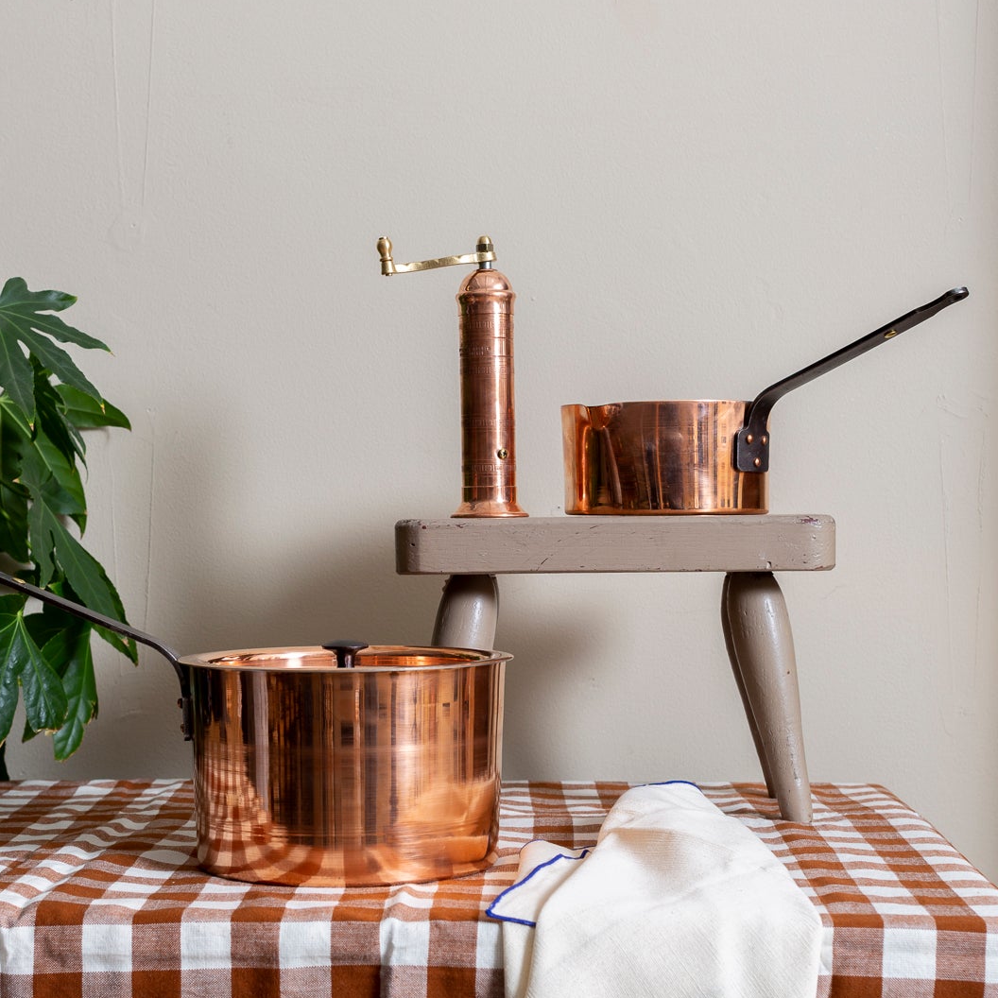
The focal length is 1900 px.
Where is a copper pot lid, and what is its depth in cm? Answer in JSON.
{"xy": [344, 658], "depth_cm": 135.5}
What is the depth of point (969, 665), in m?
1.724
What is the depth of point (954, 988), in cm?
120.0
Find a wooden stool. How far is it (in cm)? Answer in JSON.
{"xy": [645, 554], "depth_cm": 143.1}
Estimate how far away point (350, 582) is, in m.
1.762
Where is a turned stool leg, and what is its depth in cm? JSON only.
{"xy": [769, 685], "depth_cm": 146.6}
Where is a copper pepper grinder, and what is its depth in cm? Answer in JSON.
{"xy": [481, 377], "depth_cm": 151.8}
